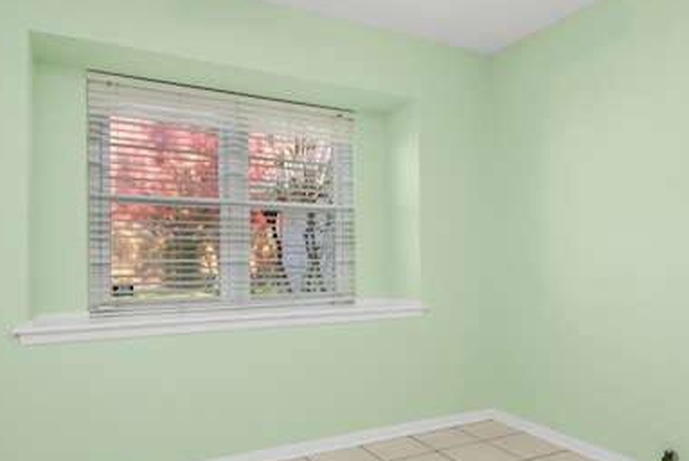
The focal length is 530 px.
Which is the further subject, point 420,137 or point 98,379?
point 420,137

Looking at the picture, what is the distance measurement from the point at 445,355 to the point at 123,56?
8.65 ft

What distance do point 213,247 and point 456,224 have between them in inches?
64.1

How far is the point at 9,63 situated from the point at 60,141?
51 centimetres

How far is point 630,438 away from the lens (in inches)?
108

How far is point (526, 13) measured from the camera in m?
3.22

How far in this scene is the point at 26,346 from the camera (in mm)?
2527

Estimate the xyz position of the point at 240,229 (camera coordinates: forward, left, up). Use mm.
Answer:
(3437, 650, -2)

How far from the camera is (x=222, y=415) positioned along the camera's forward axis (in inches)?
115

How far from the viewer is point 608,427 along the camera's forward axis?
2869mm

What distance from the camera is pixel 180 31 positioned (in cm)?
292

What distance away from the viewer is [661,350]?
103 inches

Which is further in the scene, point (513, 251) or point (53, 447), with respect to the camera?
point (513, 251)

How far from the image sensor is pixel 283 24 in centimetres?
318

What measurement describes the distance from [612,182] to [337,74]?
173 cm

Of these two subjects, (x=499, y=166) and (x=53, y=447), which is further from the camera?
(x=499, y=166)

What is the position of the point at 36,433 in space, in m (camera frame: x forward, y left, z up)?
(2.53, 1.42, -0.95)

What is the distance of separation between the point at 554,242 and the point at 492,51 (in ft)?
4.81

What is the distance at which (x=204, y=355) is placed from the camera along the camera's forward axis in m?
2.90

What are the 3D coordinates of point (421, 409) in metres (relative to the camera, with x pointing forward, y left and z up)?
(3.49, -0.52, -1.20)

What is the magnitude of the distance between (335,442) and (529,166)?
216 cm
